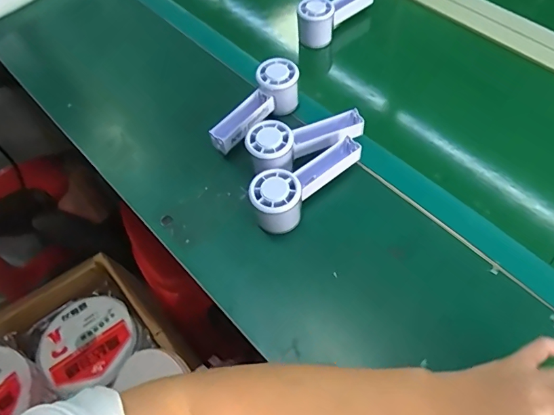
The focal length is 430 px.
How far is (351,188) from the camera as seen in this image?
548mm

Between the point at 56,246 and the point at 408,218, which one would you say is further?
the point at 56,246

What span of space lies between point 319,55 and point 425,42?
228 mm

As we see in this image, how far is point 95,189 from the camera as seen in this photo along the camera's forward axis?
1.11m

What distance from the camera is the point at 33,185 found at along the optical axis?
1044mm

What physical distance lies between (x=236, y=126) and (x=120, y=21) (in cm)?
54.1

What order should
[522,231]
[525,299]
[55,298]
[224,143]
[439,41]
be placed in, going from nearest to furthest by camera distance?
[525,299], [522,231], [224,143], [439,41], [55,298]

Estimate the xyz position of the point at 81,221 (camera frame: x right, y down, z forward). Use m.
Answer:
(-0.509, 0.033, 1.171)

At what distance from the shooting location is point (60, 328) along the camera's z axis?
38.35 inches

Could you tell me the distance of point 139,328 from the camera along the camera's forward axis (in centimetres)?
96.4

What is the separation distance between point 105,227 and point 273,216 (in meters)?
0.86

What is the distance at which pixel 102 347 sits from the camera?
943mm

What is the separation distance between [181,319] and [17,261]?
0.58m

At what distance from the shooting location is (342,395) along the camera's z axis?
0.37 m

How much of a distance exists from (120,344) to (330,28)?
0.75 meters

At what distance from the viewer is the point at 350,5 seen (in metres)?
0.71

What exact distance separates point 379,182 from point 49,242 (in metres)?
0.97

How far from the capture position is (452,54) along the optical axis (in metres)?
0.80

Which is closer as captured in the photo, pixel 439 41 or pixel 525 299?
pixel 525 299

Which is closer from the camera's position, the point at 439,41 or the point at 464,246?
the point at 464,246

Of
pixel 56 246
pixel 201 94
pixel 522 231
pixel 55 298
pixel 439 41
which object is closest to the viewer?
pixel 522 231

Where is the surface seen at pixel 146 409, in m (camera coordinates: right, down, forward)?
(-0.101, 0.157, 0.352)

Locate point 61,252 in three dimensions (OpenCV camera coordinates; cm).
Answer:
(-58.2, 11.9, 122.1)
